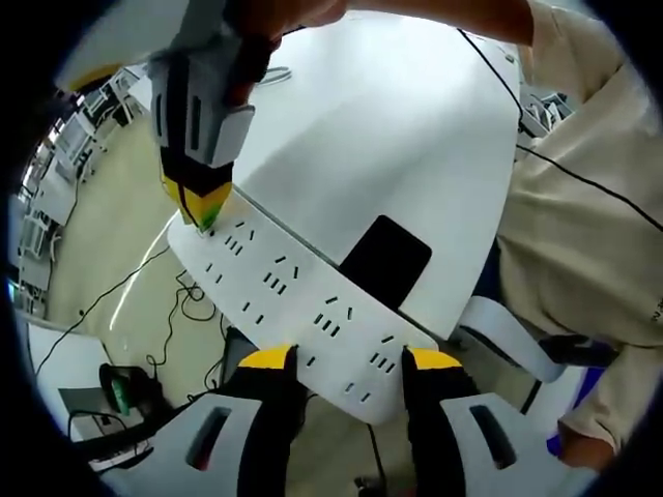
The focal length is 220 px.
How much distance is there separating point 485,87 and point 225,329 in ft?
3.87

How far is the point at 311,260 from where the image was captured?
0.14 metres

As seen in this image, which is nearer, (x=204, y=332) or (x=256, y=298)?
(x=256, y=298)

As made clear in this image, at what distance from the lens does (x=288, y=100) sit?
209 millimetres

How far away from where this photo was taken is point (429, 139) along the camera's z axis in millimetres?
198

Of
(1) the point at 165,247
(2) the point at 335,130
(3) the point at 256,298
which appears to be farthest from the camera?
(1) the point at 165,247

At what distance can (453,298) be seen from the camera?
14.8 centimetres

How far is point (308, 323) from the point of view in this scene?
0.13m

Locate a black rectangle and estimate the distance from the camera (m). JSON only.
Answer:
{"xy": [385, 259], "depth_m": 0.154}

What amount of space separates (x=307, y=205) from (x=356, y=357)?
0.12m

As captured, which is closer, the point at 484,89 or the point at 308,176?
the point at 308,176

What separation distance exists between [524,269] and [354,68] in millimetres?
405

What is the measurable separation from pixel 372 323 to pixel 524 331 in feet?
0.95

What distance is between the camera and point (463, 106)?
0.23m

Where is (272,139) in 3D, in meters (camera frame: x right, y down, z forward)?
(-0.072, -0.107, 0.187)

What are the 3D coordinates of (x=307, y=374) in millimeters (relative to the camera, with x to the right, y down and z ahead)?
(-24, 78, 117)

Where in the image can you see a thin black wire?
(580, 176)

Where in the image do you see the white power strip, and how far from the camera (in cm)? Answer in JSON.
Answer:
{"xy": [300, 300], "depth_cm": 13.0}

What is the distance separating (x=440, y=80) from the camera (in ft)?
0.84

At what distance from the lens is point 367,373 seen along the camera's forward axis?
118 mm
